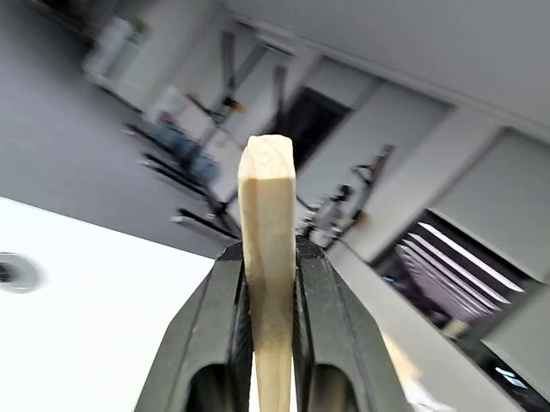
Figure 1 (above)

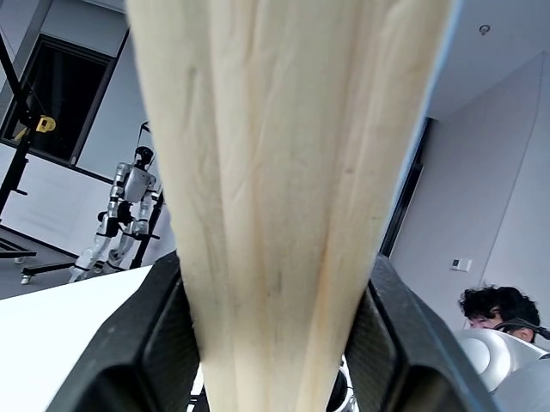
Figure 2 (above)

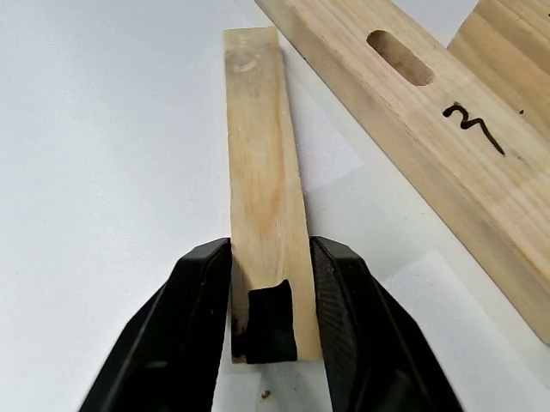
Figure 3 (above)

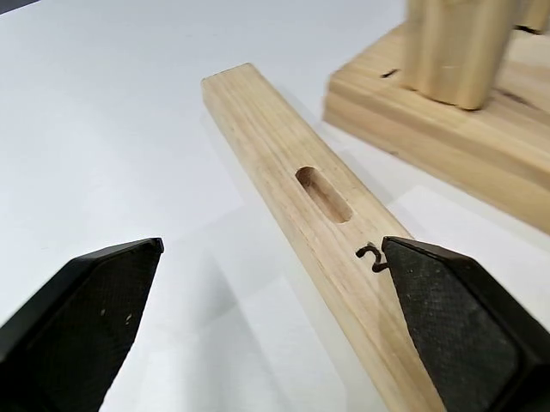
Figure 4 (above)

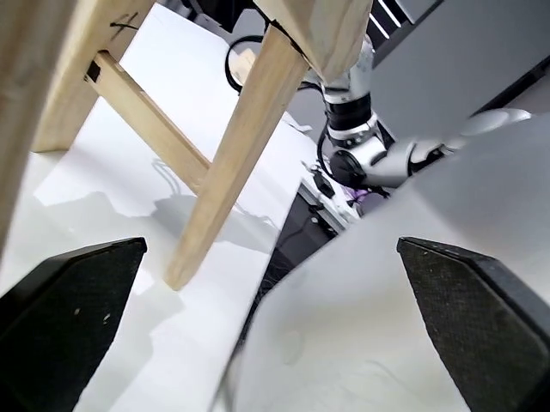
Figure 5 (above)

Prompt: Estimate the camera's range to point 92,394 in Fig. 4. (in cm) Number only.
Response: 6.3

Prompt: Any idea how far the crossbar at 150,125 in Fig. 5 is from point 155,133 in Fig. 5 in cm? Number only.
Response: 0.7

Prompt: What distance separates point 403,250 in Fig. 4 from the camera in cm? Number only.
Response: 8.3

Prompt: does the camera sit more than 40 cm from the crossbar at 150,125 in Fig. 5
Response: no

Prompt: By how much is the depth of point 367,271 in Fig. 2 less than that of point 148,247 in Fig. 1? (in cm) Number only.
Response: 44.1

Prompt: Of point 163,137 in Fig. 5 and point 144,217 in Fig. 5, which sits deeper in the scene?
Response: point 144,217 in Fig. 5

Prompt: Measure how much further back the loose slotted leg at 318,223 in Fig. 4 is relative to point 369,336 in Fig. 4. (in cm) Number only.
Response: 2.6

